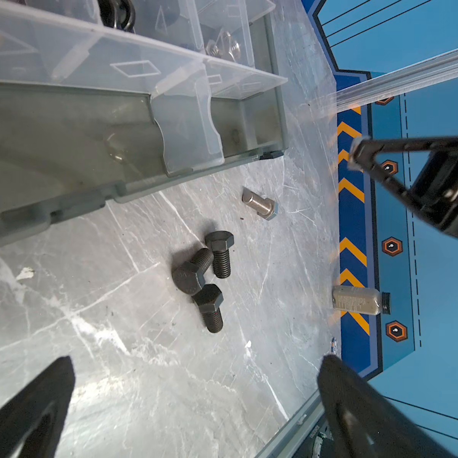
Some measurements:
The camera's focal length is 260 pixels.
Horizontally in the image, which side of the black bolt at x=218, y=241 is the gripper on?
1. right 2. left
-> 2
The long silver bolt at x=264, y=205 right or left of gripper?
1. right 2. left
-> 1
If the gripper travels 7 centimeters the way it's pointing, do its fingertips stop short of the point level with the black bolt at x=218, y=241?
1. No 2. Yes
-> 2
